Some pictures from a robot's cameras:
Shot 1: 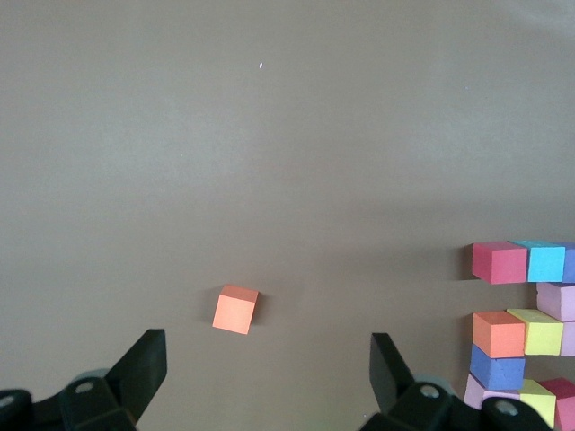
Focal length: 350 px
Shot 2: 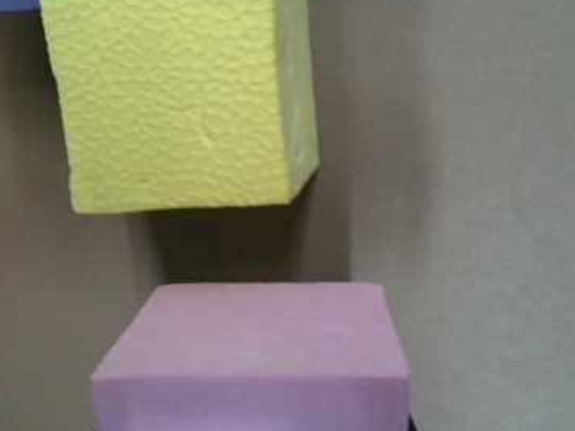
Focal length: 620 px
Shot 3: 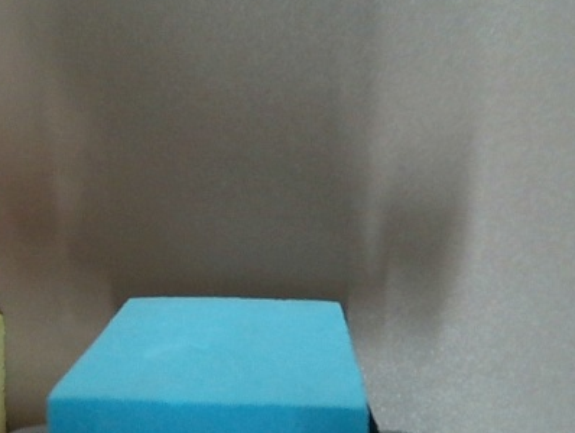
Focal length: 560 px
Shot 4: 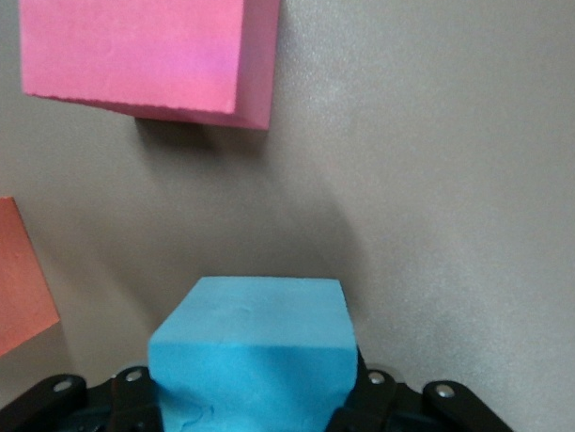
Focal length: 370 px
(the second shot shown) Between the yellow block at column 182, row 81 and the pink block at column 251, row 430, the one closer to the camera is the pink block.
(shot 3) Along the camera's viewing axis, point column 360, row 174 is 0.159 metres out.
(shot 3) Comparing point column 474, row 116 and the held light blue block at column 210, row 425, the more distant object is point column 474, row 116.
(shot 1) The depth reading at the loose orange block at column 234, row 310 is 0.594 metres.
